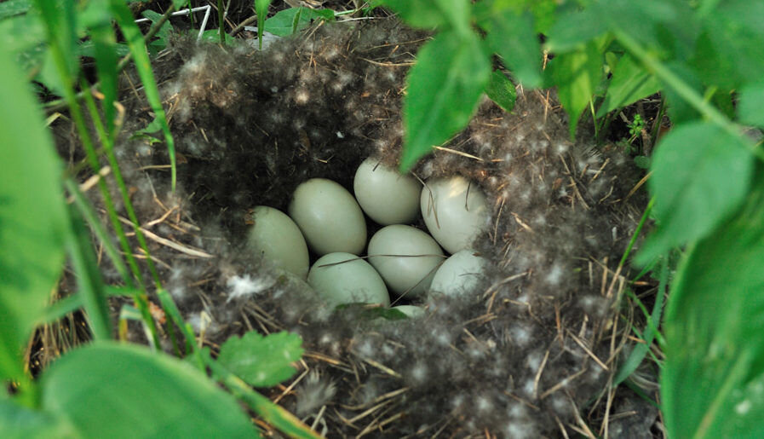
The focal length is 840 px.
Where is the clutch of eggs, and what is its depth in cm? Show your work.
Pixel: (387, 246)
Opposite edges: (248, 238), (483, 229)
Apparent size = sqrt((483 - 248)**2 + (238 - 229)**2) = 235 px
True size ~ 14.7 cm
Depth = focal length * true size / apparent size = 840 * 14.7 / 235 = 52.5 cm
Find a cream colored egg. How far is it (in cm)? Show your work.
Pixel: (347, 280)
Opposite edges: (310, 268), (388, 294)
Apparent size = sqrt((388 - 310)**2 + (294 - 268)**2) = 82 px
True size ~ 4.9 cm
Depth = focal length * true size / apparent size = 840 * 4.9 / 82 = 50.2 cm
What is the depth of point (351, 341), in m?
0.392
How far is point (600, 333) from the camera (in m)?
0.381
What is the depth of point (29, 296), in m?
0.239
